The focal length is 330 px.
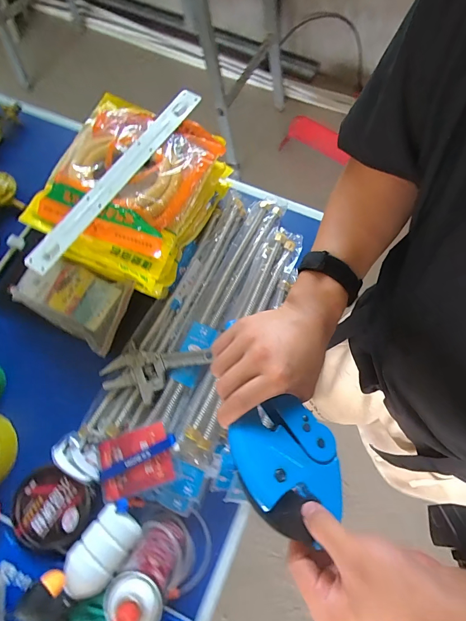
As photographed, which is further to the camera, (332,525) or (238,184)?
(238,184)

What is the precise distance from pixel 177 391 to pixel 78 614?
1.069ft

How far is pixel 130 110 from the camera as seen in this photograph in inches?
22.63

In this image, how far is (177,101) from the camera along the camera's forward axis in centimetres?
55.6

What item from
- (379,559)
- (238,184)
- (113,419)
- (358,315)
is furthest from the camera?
(238,184)

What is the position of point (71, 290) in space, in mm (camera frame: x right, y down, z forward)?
(-298, -38, 600)

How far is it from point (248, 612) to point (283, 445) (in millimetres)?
1205

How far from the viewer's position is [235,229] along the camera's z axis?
2.224 feet

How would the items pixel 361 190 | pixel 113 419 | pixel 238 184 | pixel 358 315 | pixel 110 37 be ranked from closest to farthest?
1. pixel 361 190
2. pixel 358 315
3. pixel 113 419
4. pixel 238 184
5. pixel 110 37

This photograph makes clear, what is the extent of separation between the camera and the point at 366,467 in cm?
133.8

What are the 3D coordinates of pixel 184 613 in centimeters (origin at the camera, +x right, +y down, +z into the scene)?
(-7.5, 46.2, 49.7)

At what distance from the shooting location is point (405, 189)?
32.4 cm

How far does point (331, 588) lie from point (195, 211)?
53.3 centimetres

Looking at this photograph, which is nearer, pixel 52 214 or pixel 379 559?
pixel 379 559

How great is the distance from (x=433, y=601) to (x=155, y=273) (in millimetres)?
475

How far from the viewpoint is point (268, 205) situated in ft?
2.197

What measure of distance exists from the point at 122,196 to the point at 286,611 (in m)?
1.406

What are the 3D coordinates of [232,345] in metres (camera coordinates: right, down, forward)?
(0.000, 0.035, 0.327)

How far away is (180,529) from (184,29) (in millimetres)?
2129

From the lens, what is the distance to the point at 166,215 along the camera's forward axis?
515mm

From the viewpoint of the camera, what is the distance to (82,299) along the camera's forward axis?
1.973ft

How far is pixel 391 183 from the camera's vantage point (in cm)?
32.5

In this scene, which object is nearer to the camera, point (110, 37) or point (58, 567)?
point (58, 567)
